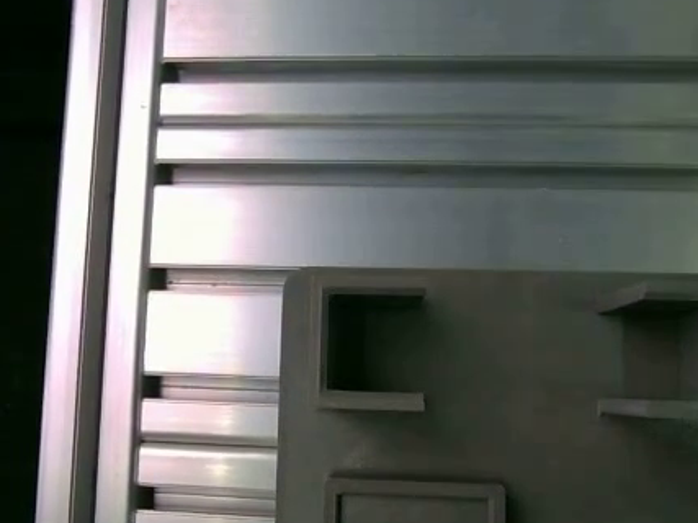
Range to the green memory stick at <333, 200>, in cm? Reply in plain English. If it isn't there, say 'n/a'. n/a
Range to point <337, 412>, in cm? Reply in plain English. The depth at point <337, 412> is 21.9 cm.
